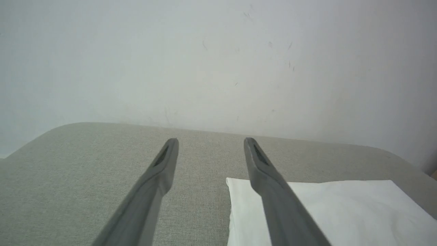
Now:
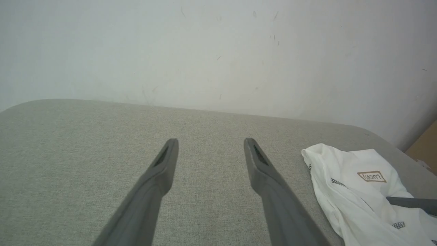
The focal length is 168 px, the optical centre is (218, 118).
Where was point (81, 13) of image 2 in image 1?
[115, 47]
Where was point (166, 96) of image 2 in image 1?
[186, 119]
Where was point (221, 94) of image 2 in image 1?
[238, 117]
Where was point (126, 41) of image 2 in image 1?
[153, 71]
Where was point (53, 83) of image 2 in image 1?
[86, 107]
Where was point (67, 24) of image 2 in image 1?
[102, 56]
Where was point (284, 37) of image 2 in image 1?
[298, 63]
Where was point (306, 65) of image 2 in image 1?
[321, 88]
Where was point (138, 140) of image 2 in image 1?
hidden
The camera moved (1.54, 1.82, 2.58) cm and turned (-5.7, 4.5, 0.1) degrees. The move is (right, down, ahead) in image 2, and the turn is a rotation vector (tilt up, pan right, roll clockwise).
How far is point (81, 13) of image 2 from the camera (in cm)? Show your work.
Match in image 1: (115, 47)
Lens distortion: too large to triangulate
Depth ≈ 42.6 cm
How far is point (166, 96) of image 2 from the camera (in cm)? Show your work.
Match in image 1: (186, 119)
Lens distortion: small
Corrected for the turn = (186, 119) rotated by (5.7, -4.5, -0.1) degrees = (172, 102)
Shift in x = 172 - 166 = 6 px, too small to triangulate
Depth ≈ 58.9 cm
